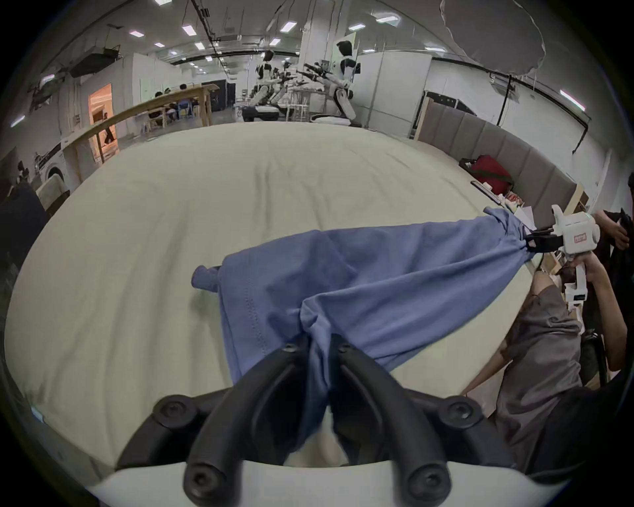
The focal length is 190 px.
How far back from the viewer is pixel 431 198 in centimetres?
33.3

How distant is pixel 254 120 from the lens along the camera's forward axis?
278.5cm

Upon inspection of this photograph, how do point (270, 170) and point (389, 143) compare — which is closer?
point (270, 170)

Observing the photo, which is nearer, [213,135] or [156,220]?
[156,220]

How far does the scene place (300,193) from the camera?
0.850ft

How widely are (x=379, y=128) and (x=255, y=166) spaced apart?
3.355m

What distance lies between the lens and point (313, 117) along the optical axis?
2195 mm

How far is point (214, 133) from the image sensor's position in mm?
566

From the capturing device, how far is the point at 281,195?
0.249m

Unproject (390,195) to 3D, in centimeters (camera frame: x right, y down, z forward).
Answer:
(12.7, -10.3, 30.2)

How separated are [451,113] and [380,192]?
1199 millimetres

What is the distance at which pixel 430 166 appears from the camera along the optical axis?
1.849ft

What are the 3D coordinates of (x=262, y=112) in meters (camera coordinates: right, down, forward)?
(-0.995, -2.569, 2.686)

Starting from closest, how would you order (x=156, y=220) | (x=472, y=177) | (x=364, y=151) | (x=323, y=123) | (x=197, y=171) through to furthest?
(x=156, y=220)
(x=197, y=171)
(x=364, y=151)
(x=472, y=177)
(x=323, y=123)

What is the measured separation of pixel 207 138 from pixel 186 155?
0.202m

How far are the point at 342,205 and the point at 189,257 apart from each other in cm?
19.8

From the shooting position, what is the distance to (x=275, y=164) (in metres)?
0.332

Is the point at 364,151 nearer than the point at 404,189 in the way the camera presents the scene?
No

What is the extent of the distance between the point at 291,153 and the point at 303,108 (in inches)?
115.12

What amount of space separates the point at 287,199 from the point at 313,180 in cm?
7.6

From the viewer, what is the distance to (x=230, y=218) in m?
0.203

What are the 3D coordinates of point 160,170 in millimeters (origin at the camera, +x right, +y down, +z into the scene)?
(-359, -191, 303)

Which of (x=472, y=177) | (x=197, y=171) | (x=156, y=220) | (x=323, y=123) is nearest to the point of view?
(x=156, y=220)
